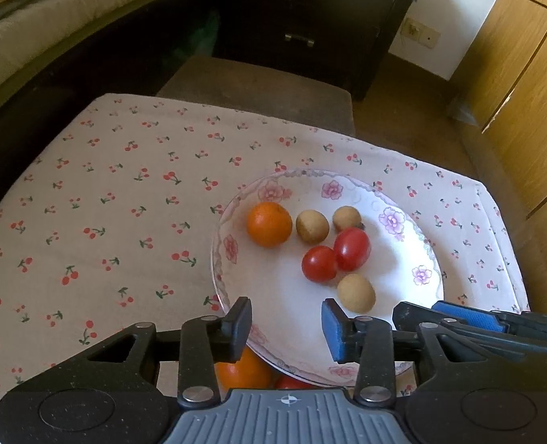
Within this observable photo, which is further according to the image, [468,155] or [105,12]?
[468,155]

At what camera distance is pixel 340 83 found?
917 mm

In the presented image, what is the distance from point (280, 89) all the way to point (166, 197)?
0.852 ft

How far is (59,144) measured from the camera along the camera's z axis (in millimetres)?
262

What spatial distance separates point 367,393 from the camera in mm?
58

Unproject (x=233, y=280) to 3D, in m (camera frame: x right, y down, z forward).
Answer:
(-0.027, 0.039, 0.199)

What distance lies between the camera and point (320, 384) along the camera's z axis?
0.505 ft

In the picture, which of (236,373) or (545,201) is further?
(545,201)

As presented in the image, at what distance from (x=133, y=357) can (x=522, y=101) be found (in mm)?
1122

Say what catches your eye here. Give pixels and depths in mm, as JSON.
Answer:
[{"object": "floral plate", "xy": [425, 246], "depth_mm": 239}, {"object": "cherry-print bench", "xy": [108, 226], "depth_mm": 223}, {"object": "red fruit", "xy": [291, 382], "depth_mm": 163}]

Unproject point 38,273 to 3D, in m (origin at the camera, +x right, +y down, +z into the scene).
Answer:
(-0.184, 0.037, 0.180)

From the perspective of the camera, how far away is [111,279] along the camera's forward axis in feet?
0.646

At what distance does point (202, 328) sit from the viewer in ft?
0.311

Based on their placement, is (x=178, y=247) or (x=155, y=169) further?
(x=155, y=169)

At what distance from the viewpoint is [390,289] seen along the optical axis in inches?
9.27

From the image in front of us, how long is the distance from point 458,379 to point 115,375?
0.282 ft

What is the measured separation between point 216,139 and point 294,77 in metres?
0.219

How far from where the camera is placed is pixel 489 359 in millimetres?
62
